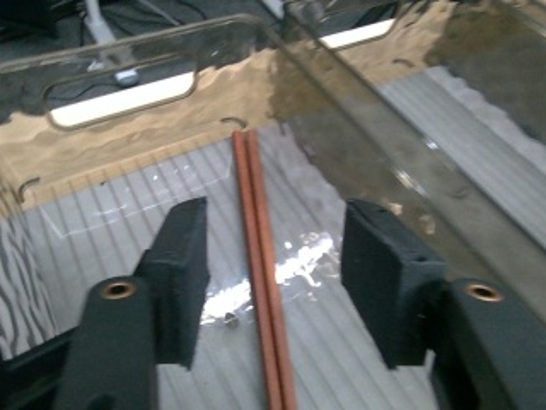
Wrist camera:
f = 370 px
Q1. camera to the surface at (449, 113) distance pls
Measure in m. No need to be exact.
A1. Approx. 0.30 m.

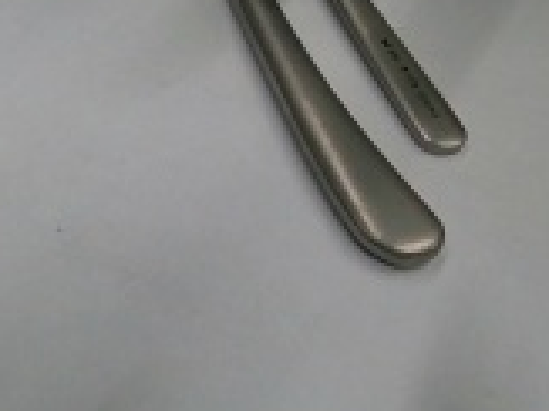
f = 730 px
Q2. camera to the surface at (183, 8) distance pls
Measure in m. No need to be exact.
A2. Approx. 0.20 m.

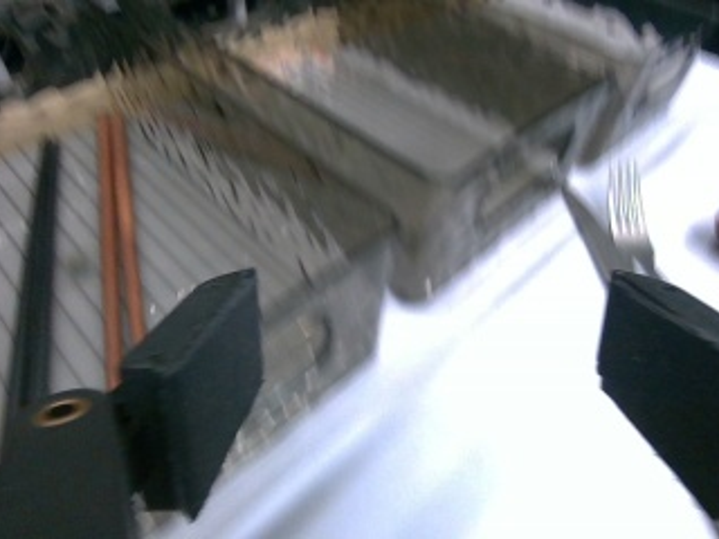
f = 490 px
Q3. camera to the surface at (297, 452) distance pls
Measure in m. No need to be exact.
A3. Approx. 0.19 m.

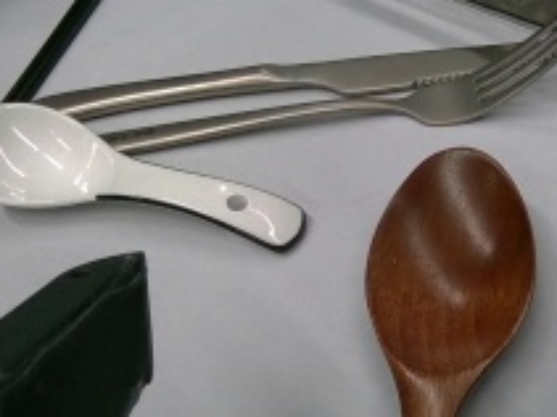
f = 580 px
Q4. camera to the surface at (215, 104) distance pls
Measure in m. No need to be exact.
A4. Approx. 0.23 m.

